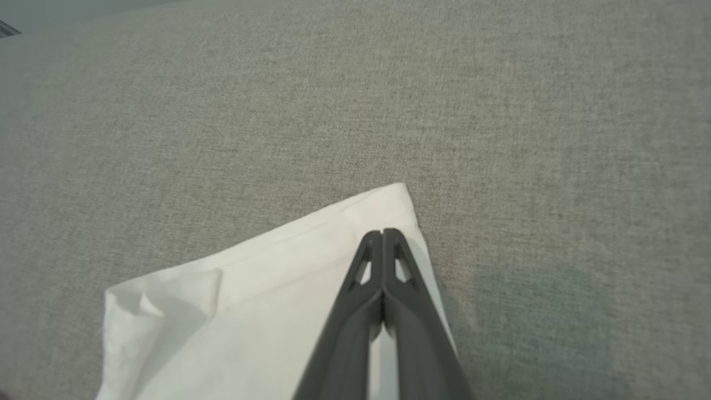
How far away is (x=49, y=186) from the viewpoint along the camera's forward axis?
19.8cm

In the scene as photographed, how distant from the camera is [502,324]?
0.103 meters

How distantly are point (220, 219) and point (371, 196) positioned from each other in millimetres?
69

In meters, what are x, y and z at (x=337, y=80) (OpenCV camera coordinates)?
(-0.008, -0.055, 0.159)

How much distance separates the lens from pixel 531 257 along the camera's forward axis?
10.7 cm

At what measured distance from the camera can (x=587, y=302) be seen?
3.86 inches

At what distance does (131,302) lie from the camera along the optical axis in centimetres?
11.7

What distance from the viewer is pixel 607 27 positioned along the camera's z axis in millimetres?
129

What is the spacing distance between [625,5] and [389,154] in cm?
11.4

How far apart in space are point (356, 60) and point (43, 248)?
19.2 cm

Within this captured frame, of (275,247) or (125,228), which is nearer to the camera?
(275,247)

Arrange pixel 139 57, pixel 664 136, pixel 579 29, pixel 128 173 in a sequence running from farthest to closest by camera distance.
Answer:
1. pixel 139 57
2. pixel 128 173
3. pixel 579 29
4. pixel 664 136

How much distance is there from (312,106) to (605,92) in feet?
0.384

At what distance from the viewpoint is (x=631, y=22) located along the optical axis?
12.7 centimetres

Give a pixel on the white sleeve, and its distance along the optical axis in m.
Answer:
[385,206], 0.126 m

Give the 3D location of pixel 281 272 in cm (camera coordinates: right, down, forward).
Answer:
(-2.8, 2.8, 13.0)

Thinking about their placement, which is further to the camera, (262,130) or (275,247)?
(262,130)

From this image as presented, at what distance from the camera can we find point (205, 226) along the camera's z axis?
151 mm
